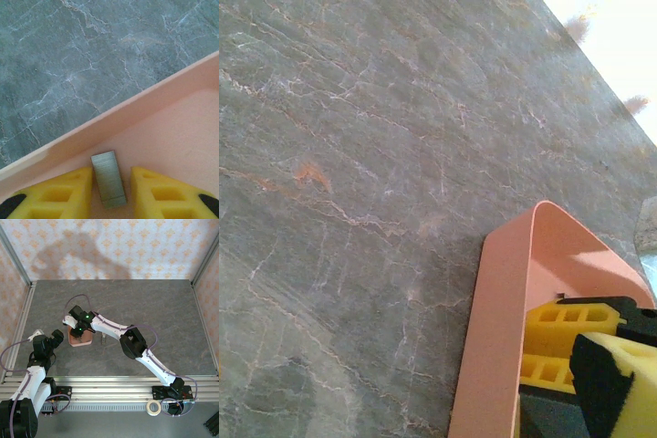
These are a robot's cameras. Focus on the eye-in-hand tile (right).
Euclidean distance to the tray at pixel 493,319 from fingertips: 10.6 centimeters
